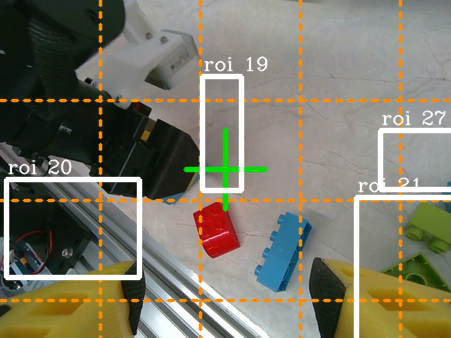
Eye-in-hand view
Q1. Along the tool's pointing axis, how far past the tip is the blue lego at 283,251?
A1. 4.2 inches

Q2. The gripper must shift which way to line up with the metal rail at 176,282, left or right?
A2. Left

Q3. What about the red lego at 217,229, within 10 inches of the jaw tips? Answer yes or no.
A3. Yes

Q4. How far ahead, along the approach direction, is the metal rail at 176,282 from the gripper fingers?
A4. 5.6 inches

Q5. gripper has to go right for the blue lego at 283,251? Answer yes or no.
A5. Yes

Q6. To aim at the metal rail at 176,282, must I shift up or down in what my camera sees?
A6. Down

